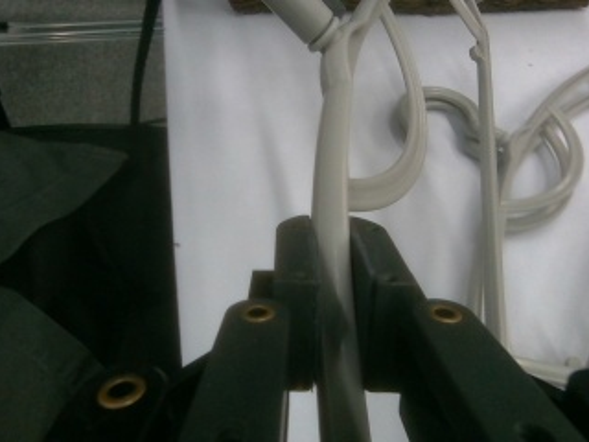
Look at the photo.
### Estimate the camera's range to the spot at pixel [575, 282]. Answer in inches. Leave out the unit.
10.4

### Estimate the camera's range to the spot at pixel [358, 127]. Answer in inches. Leave out the unit.
12.0

### Estimate the camera's range to the spot at pixel [6, 398]. Answer in inches. Leave out the unit.
9.5

### Estimate the camera's range to the spot at pixel [426, 197]. Answer in inches. Leave out the unit.
11.1

